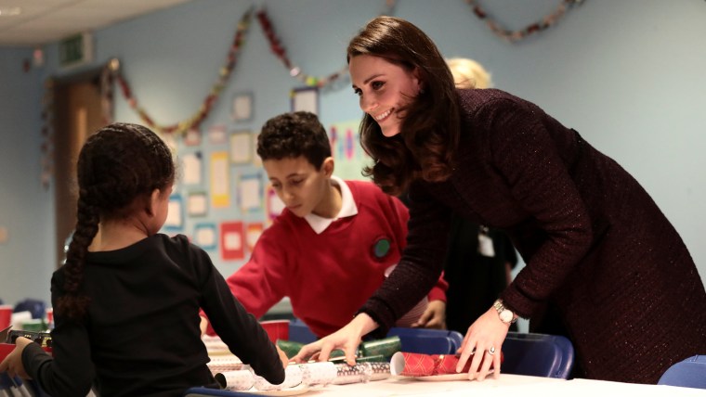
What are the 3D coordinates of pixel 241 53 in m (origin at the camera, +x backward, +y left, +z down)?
(-6.62, 0.79, -1.03)

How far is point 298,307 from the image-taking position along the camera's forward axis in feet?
8.62

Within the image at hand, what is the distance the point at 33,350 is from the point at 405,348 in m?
1.06

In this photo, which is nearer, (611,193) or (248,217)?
(611,193)

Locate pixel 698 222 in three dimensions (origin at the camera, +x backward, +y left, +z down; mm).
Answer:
(-3975, -1471, 101)

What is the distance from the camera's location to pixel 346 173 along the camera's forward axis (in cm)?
571

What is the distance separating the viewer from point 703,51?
391 centimetres

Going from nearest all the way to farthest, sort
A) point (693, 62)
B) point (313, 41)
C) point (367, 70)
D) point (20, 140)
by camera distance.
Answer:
point (367, 70), point (693, 62), point (313, 41), point (20, 140)

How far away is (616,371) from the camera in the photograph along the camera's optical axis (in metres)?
1.96

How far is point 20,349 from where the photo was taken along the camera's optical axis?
1610 millimetres

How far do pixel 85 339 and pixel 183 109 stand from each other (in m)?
5.84

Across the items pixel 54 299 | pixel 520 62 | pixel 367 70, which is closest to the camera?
pixel 54 299

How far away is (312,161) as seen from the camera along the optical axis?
2.65 m

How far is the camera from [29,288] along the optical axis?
867 cm

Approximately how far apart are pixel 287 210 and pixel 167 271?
1126 mm

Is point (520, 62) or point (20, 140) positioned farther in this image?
point (20, 140)

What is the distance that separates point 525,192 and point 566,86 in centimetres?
279

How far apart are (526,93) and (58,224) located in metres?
5.27

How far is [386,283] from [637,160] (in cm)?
237

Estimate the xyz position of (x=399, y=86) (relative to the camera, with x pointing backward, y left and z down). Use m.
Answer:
(-1.88, -0.09, -0.23)

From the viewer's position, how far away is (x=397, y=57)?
186 cm

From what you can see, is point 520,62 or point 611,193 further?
point 520,62

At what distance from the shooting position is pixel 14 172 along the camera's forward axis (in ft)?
28.4
